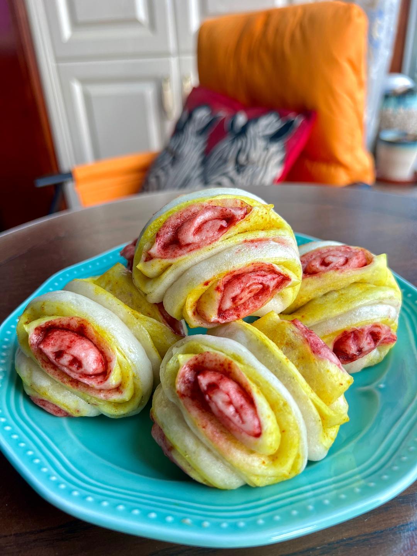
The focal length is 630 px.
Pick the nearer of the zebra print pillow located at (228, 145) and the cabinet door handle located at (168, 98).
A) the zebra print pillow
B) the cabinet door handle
A
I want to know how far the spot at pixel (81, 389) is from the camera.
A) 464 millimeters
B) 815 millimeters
B
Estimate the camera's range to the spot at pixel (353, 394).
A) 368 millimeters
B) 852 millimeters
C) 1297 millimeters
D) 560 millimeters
B
